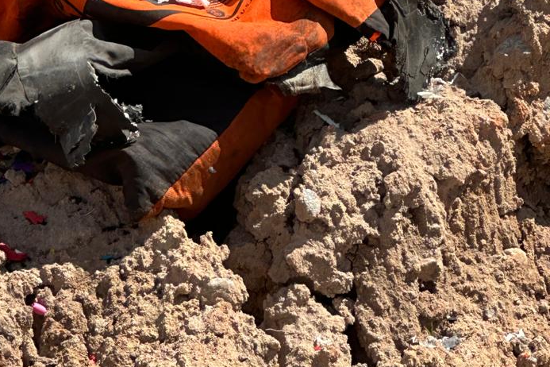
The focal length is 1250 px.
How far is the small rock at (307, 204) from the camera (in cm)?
270.5
